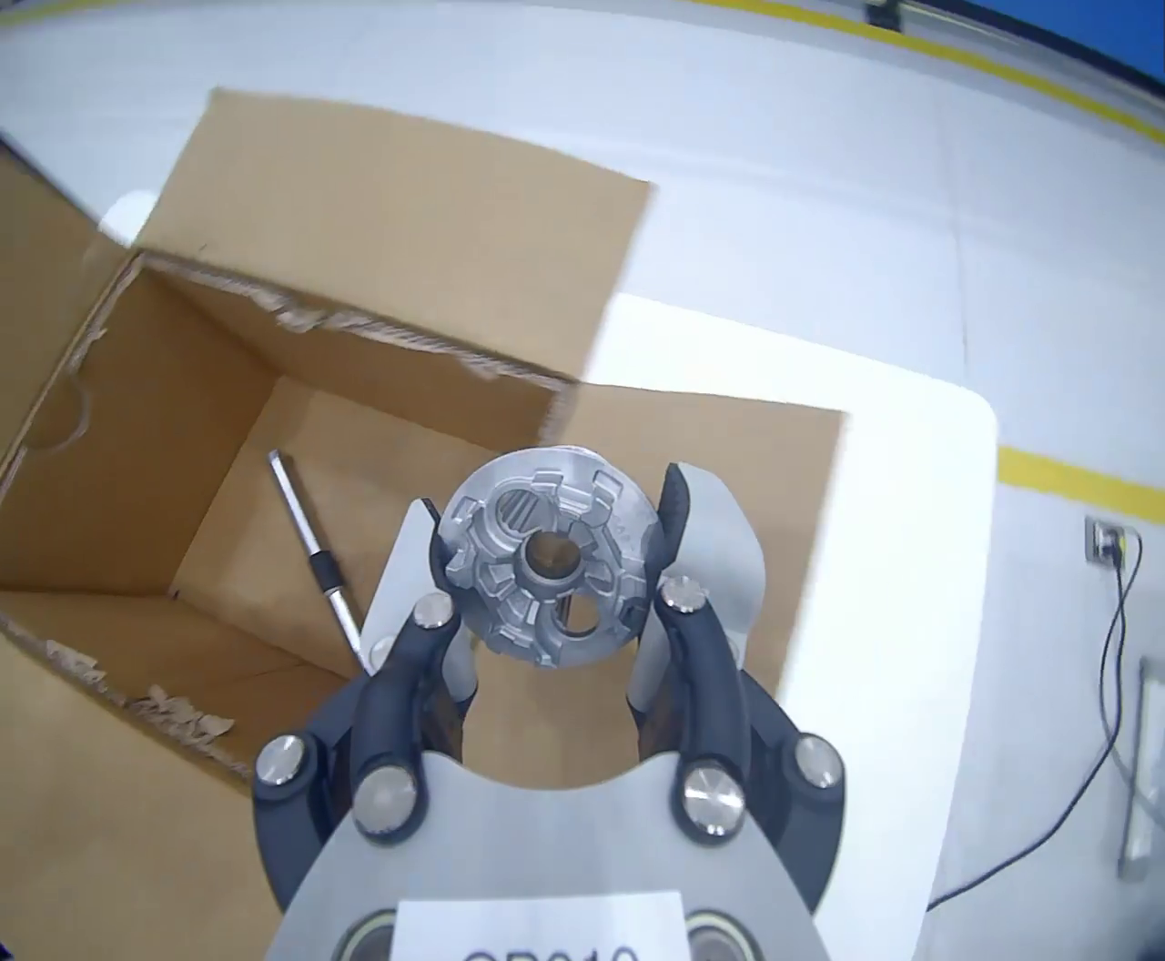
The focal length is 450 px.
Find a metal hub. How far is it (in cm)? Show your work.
Location: (492, 519)
Edges: (533, 662), (554, 447)
Size in pixels = √((554 − 533)² + (662 − 447)²) = 216 px
Actual size ≈ 5.9 cm
Depth = focal length × actual size ÷ size in pixels = 450 × 5.9 ÷ 216 = 12.3 cm
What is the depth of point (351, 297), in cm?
24.0
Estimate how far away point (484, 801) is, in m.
0.060
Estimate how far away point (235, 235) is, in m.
0.252
